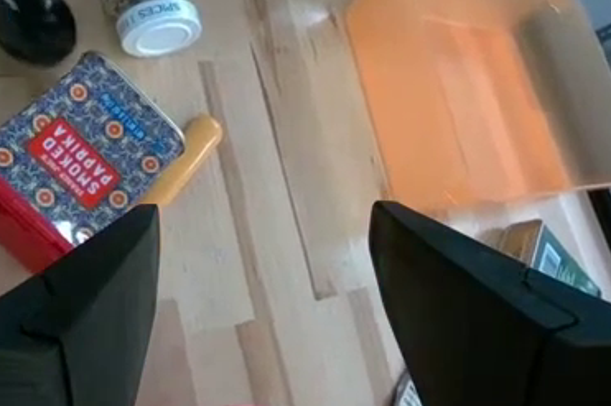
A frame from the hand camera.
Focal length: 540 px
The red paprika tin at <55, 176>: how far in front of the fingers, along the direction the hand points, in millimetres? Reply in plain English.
Measured along the approach axis, the fingertips are short of the red paprika tin at <55, 176> by 105 millimetres.
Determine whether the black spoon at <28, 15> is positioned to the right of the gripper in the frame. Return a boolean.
False
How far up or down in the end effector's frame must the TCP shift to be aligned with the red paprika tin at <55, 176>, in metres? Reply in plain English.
The TCP, moving up or down in the gripper's frame to center on the red paprika tin at <55, 176>, needs to go 0.035 metres down.
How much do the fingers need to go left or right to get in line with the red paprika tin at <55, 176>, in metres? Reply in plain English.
The off-center distance of the red paprika tin at <55, 176> from the gripper centerline is 0.081 metres left.
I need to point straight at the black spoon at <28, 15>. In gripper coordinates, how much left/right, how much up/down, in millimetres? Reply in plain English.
The sideways and vertical offset from the gripper's axis to the black spoon at <28, 15> is 107 millimetres left and 22 millimetres up.
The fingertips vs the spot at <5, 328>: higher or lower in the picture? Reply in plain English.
In the picture, the fingertips appear higher than the spot at <5, 328>.
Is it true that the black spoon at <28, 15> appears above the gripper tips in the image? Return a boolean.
True.
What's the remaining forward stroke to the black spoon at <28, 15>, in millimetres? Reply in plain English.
In the pointing direction, the distance still to close between the jaws and the black spoon at <28, 15> is 169 millimetres.
